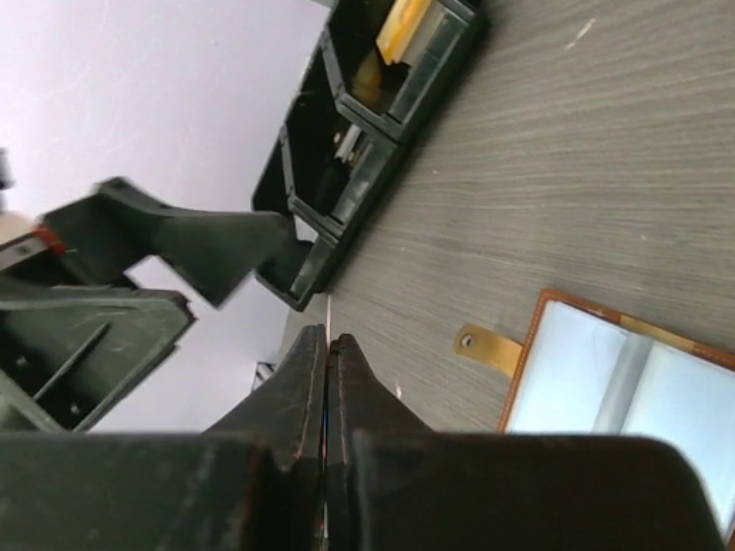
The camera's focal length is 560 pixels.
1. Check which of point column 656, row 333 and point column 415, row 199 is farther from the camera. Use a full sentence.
Comparing how far point column 656, row 333 and point column 415, row 199 are from the camera, the farther is point column 415, row 199.
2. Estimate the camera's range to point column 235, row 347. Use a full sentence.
The camera is separated from point column 235, row 347 by 804mm.
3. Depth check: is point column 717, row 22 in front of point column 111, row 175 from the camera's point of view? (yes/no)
yes
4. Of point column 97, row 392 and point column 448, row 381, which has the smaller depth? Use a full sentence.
Comparing how far point column 97, row 392 and point column 448, row 381 are from the camera, the nearer is point column 97, row 392.
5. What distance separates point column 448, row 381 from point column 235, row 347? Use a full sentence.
The direct distance between point column 448, row 381 and point column 235, row 347 works out to 473mm.
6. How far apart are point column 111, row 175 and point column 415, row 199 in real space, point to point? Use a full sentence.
As the crow flies, point column 111, row 175 to point column 415, row 199 is 419mm.
